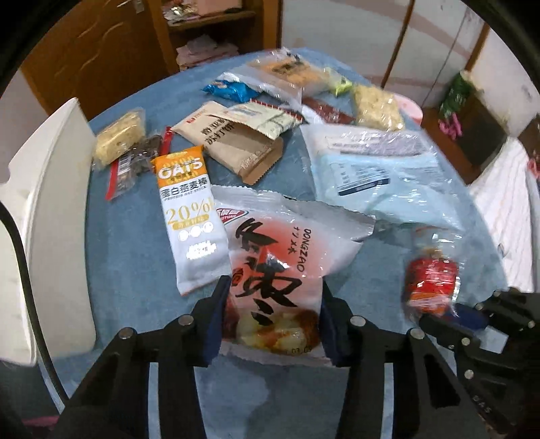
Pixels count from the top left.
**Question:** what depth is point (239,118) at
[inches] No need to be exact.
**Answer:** 7

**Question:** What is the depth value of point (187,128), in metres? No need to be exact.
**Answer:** 0.20

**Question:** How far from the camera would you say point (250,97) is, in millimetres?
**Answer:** 221

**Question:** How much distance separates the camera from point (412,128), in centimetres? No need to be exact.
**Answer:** 22

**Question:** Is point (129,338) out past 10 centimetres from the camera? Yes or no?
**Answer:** No

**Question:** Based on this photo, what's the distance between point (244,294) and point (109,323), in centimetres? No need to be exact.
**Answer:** 16

